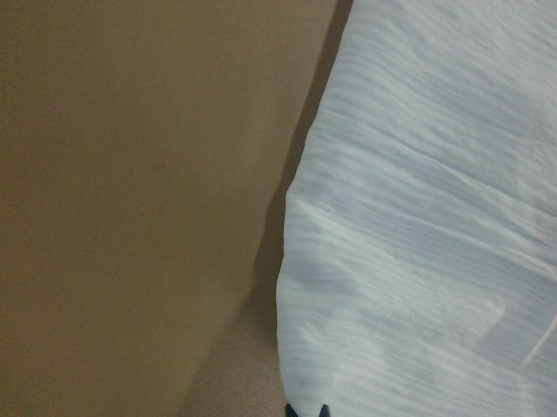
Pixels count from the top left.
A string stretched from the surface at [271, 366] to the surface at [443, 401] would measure 9.3 centimetres.
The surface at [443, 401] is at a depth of 20.7 centimetres.
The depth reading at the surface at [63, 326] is 16.7 centimetres.
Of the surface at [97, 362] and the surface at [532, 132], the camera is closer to the surface at [97, 362].
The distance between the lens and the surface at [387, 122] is 18.8 centimetres.
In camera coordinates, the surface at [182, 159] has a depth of 17.2 centimetres.
